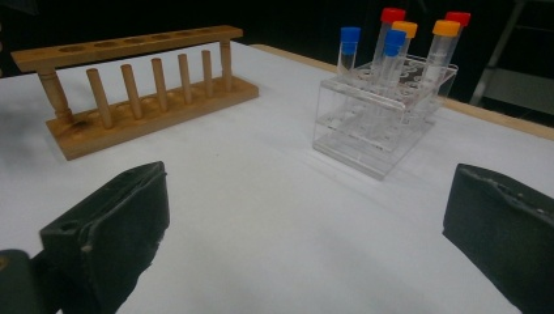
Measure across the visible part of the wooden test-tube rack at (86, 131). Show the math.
Actual size ≈ 19.6 cm
Edges: (50, 103), (230, 53)
Size in pixels = sqrt((230 - 50)^2 + (103 - 53)^2) = 187 px
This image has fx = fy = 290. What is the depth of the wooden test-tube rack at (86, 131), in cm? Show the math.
Distance from the camera = focal length * actual size / size in pixels = 290 * 19.6 / 187 = 30.4 cm
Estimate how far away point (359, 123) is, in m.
0.263
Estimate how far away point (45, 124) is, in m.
0.320
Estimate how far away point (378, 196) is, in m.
0.240
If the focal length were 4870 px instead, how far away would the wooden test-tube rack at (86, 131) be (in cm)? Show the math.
Distance from the camera = focal length * actual size / size in pixels = 4870 * 19.6 / 187 = 510.4 cm
